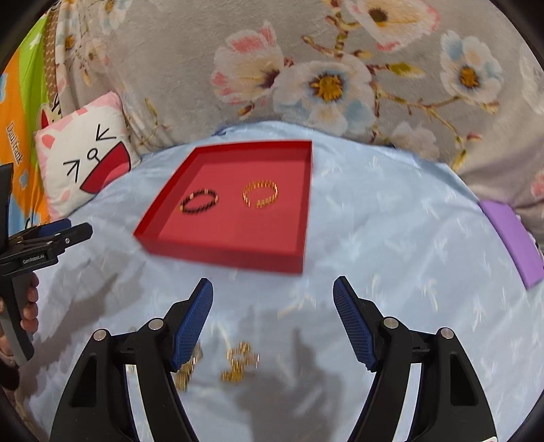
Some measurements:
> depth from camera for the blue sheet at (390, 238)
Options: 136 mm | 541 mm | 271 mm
271 mm
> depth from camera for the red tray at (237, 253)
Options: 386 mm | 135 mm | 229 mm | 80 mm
229 mm
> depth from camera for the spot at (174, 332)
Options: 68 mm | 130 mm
68 mm
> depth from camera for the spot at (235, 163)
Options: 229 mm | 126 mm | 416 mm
416 mm
